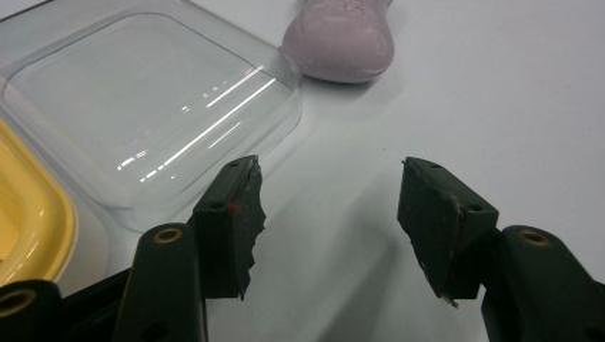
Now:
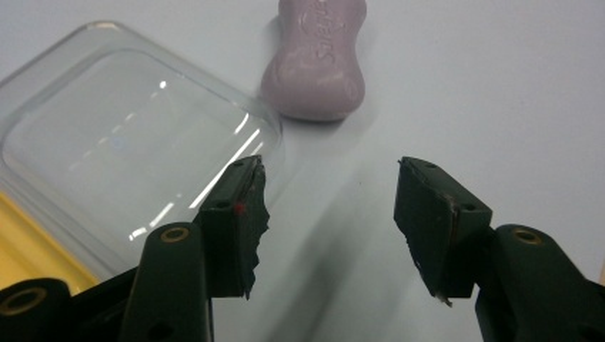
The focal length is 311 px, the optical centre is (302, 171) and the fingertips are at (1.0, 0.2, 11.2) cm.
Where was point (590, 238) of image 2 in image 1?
out of view
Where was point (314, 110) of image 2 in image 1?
[338, 67]
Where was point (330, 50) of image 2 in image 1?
[359, 5]
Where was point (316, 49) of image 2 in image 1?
[344, 3]
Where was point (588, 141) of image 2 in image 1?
out of view
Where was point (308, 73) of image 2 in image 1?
[335, 25]
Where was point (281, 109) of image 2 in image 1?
[303, 63]
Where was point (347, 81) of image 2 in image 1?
[376, 36]
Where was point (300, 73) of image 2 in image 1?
[326, 24]
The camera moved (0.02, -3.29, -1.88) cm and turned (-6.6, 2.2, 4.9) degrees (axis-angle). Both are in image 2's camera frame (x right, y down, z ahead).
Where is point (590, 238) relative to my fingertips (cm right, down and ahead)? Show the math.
Same point in image 1: out of view, so can't triangulate
Depth by eye ≈ 14.1 cm
Right of the camera ≈ 13.2 cm
Down from the camera ≈ 3.1 cm
From the fingertips = (right, down, depth) − fingertips = (13.2, 3.1, 14.1) − (1.0, 0.2, 11.2) = (12.2, 2.9, 2.9) cm
If I closed now, would that point be between the fingertips? no
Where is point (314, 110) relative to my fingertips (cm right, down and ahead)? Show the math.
Same point in image 1: (338, 67)
Lens distortion: small
With the camera's turn undone = (338, 67) rotated by (6.6, -2.2, -4.9) degrees = (316, 23)
Parallax in y = 23 − 110 = -87 px
Pixels from centre = 23 − 171 = -148 px
Depth = (focal length × move down − pixels from centre × move ahead) / parallax = (311 × (-3.29) − (-148) × (-1.88)) / (-87) = (-1023.19 − 278.24) / (-87) = -1301.43 / (-87) = 15.0 cm
Right of the camera = (x − centre x) × depth / focal length = (314 − 302) × 15.0 / 311 = 0.6 cm
Down from the camera = (y − centre y) × depth / focal length = (110 − 171) × 15.0 / 311 = -2.9 cm
From the fingertips = (right, down, depth) − fingertips = (0.6, -2.9, 15.0) − (1.0, 0.2, 11.2) = (-0.4, -3.1, 3.8) cm
If I closed now, would that point be between the fingertips? no
